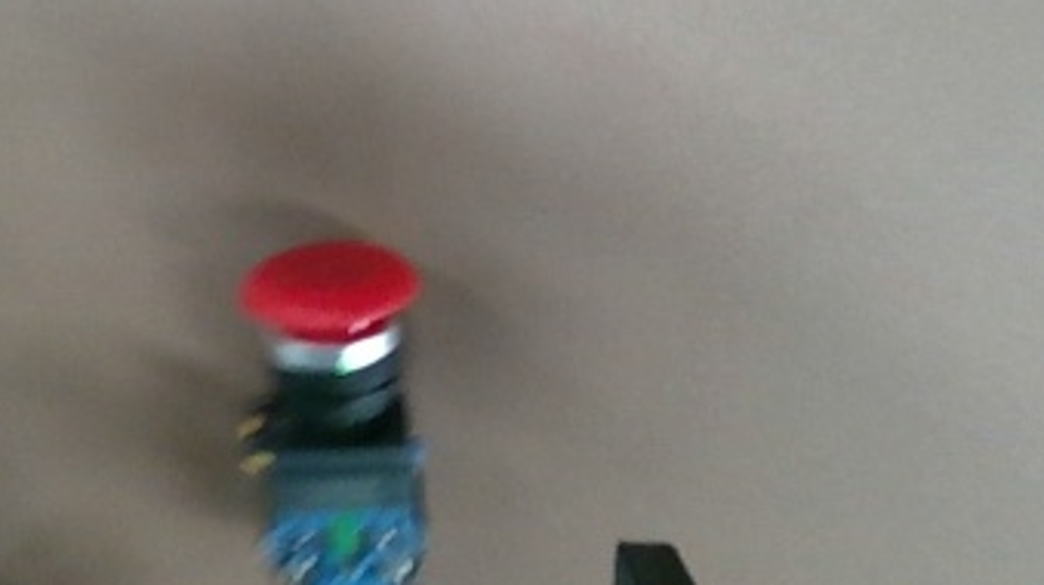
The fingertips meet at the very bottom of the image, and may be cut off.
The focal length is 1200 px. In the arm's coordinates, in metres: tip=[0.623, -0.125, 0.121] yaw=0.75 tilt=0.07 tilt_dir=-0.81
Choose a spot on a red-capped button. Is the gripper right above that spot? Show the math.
Red-capped button: at (321, 290)
Spot straight below the gripper: (303, 336)
Gap right in the image ≈ 0.005 m
Gap up in the image ≈ 0.009 m
Image right, in the arm's axes = (cos(yaw), sin(yaw)) = (cos(0.75), sin(0.75)) = (0.732, 0.682)
Image up, in the arm's axes = (-sin(yaw), cos(yaw)) = (-0.682, 0.732)
Move = gap right · image right + gap up · image up = 0.005 · (0.732, 0.682) + 0.009 · (-0.682, 0.732) = (-0.002, 0.010) m
Target = tip + move = (0.623, -0.125) + (-0.002, 0.010) = (0.621, -0.115) m
Length of the move = √((-0.002)² + 0.010²) = 0.010 m
Lined up (within 0.02 m)? 0.010 < 0.02, so yes
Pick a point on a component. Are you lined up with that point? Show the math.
Component: at (334, 451)
Spot straight below the gripper: (303, 336)
Gap right in the image ≈ 0.007 m
Gap up in the image ≈ -0.027 m
Image right, in the arm's axes = (cos(yaw), sin(yaw)) = (cos(0.75), sin(0.75)) = (0.732, 0.682)
Image up, in the arm's axes = (-sin(yaw), cos(yaw)) = (-0.682, 0.732)
Move = gap right · image right + gap up · image up = 0.007 · (0.732, 0.682) + (-0.027) · (-0.682, 0.732) = (0.024, -0.015) m
Target = tip + move = (0.623, -0.125) + (0.024, -0.015) = (0.647, -0.140) m
Length of the move = √(0.024² + (-0.015)²) = 0.028 m
Lined up (within 0.02 m)? 0.028 ≥ 0.02, so no
